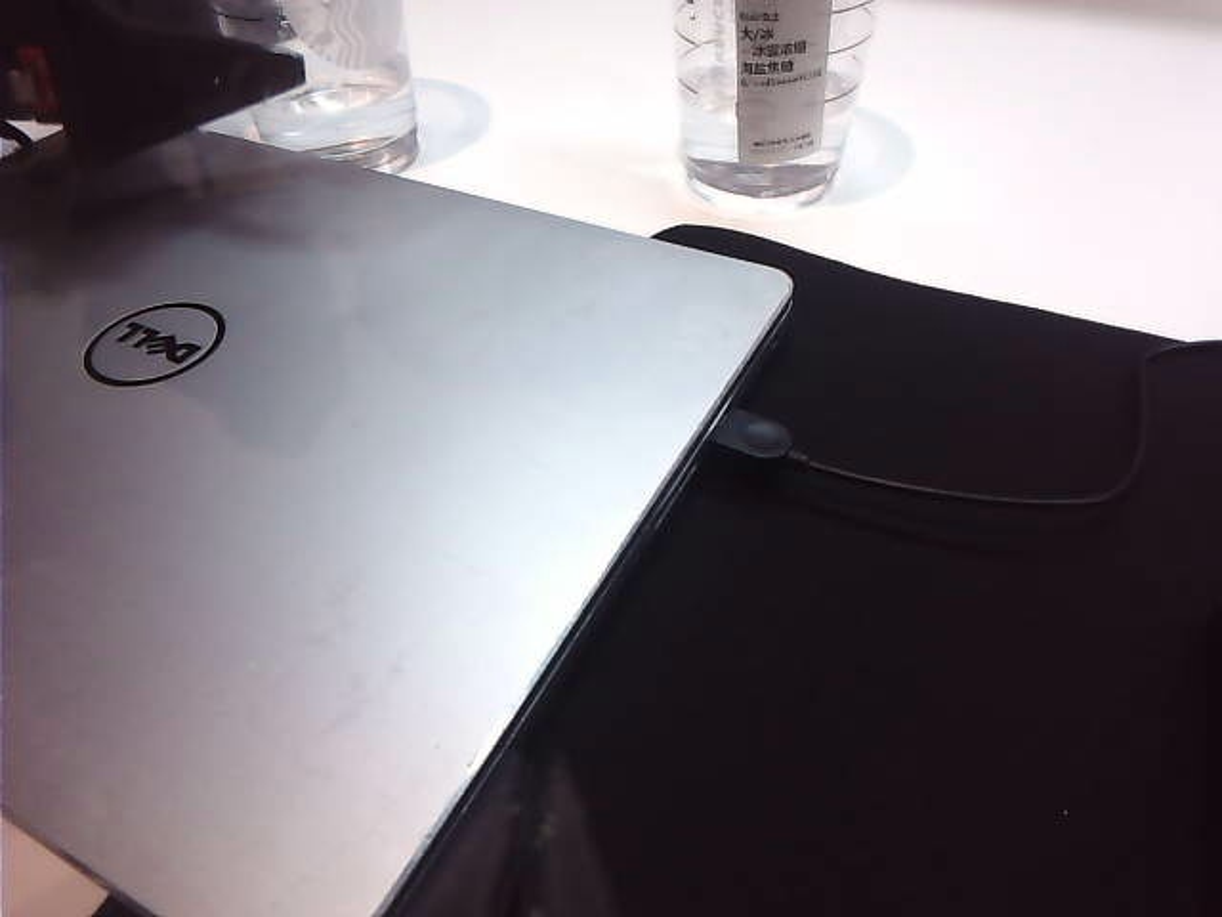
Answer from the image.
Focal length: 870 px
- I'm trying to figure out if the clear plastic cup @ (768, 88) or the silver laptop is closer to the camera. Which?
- The silver laptop.
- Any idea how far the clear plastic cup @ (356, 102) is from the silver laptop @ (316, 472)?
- 19.6 cm.
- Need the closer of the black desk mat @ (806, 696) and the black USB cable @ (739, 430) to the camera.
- The black desk mat.
